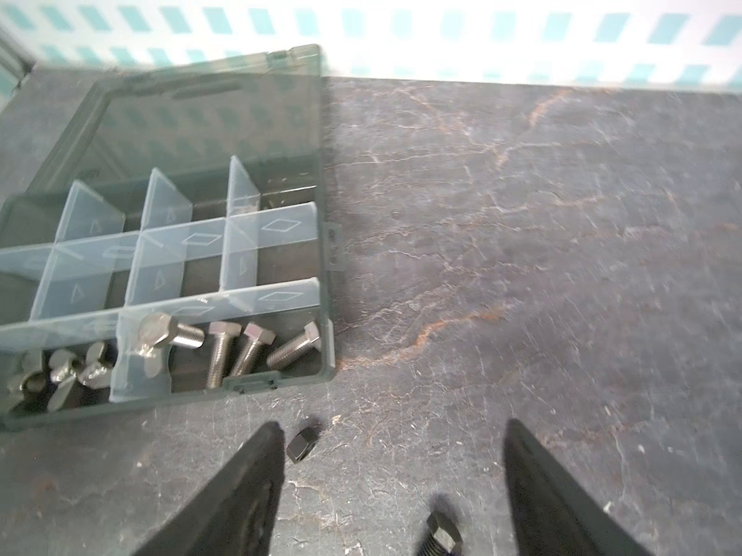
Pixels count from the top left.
Prompt: Which way would a fan aimed from the black screw near (438, 533) at the black nut near (302, 445) push the air, left or right as seen by the camera?
1) right
2) left
Response: 2) left

Prompt: Putting the black nut near (302, 445) into the spot the black screw near (438, 533) currently occupies means moving it which way in the image, right or left?
1) left
2) right
Response: 2) right

